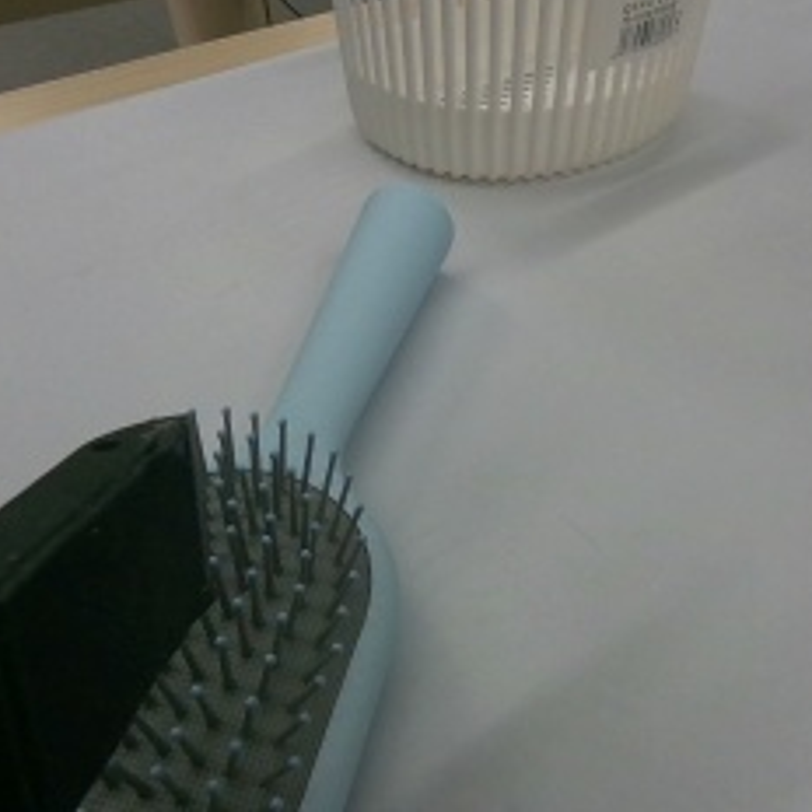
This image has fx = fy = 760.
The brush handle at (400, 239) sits twenty-three centimetres from the camera.
